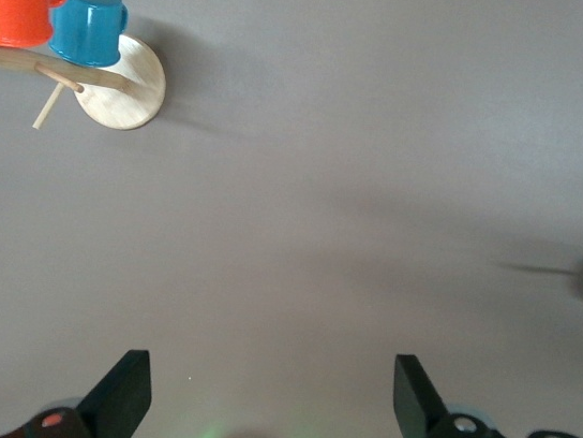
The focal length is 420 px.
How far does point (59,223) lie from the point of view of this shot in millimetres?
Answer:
649 mm
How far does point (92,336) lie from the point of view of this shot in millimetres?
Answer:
691 mm
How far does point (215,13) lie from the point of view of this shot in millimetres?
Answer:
575 mm
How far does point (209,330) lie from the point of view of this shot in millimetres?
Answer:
682 mm
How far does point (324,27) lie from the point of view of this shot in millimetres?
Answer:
575 mm
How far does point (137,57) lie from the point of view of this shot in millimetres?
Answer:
576 mm
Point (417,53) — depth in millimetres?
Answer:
579 mm
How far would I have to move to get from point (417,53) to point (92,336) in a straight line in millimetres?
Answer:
673 mm
